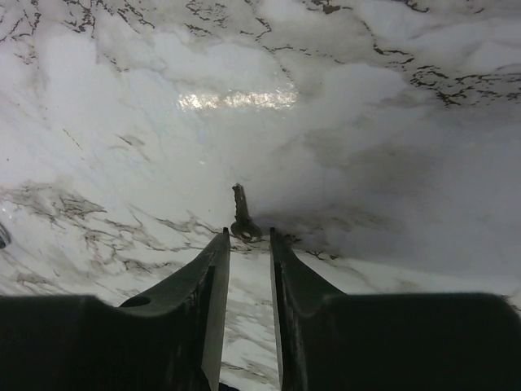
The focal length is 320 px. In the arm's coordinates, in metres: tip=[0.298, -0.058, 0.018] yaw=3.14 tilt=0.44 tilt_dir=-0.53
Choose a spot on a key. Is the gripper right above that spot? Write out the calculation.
Key: at (245, 230)
Going straight down, the gripper lands at: (254, 231)
Error right in the picture ≈ -0.005 m
Error up in the picture ≈ -0.001 m
Picture right, in the arm's axes = (cos(yaw), sin(yaw)) = (cos(3.14), sin(3.14)) = (-1.000, 0.002)
Picture up, in the arm's axes = (-sin(yaw), cos(yaw)) = (-0.002, -1.000)
Move = error right · picture right + error up · picture up = -0.005 · (-1.000, 0.002) + (-0.001) · (-0.002, -1.000) = (0.005, 0.001) m
Target = tip + move = (0.298, -0.058) + (0.005, 0.001) = (0.303, -0.057) m
Distance to move = √(0.005² + 0.001²) = 0.005 m
Lined up (within 0.02 m)? 0.005 < 0.02, so yes
